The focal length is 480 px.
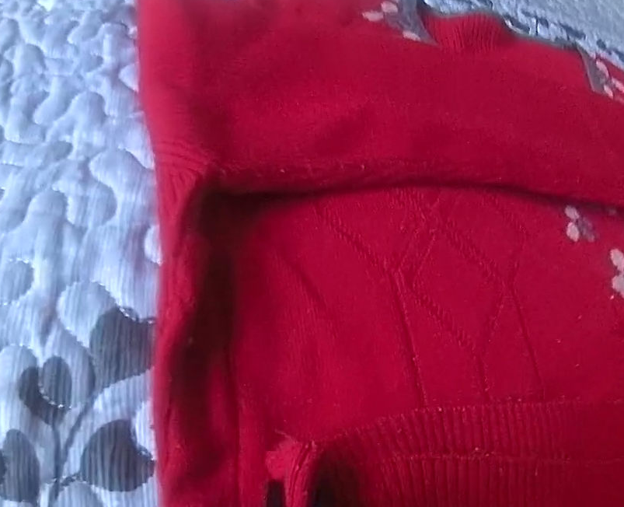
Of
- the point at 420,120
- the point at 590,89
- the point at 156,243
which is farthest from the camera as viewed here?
the point at 590,89

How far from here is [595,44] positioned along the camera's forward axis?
354 millimetres

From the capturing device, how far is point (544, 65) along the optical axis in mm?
294

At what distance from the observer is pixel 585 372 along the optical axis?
0.513 ft

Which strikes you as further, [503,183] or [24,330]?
[503,183]

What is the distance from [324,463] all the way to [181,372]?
4.6 cm

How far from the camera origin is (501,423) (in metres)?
0.133

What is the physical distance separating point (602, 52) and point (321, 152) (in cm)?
34.4

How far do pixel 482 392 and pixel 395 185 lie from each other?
8.7 centimetres

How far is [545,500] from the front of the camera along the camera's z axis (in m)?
0.120

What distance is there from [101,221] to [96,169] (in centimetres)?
2.7

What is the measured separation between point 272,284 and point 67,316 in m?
0.067

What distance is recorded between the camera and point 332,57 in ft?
0.739

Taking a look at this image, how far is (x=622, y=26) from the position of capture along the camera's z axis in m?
0.403

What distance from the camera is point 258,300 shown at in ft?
0.484

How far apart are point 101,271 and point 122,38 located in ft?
0.490

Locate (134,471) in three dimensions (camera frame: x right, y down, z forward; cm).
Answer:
(-5.0, 5.8, 11.5)

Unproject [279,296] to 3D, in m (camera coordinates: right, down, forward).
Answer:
(-0.010, 0.014, 0.150)

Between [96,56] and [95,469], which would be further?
[96,56]

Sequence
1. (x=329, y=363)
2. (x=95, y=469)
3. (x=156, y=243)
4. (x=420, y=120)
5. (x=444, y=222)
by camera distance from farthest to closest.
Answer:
1. (x=420, y=120)
2. (x=444, y=222)
3. (x=156, y=243)
4. (x=329, y=363)
5. (x=95, y=469)

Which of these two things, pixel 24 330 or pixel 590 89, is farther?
pixel 590 89

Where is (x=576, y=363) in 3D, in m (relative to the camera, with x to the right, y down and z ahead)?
(0.101, 0.036, 0.158)

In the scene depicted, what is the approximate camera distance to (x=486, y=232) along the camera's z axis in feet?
0.606
